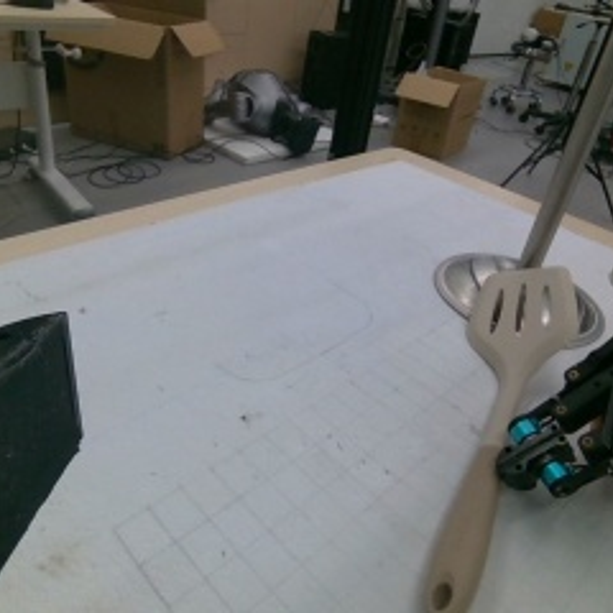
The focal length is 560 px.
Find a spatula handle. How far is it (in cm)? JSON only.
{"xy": [455, 568], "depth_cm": 25.4}
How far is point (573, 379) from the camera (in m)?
0.308
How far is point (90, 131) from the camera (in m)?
2.394
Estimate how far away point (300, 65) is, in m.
3.289
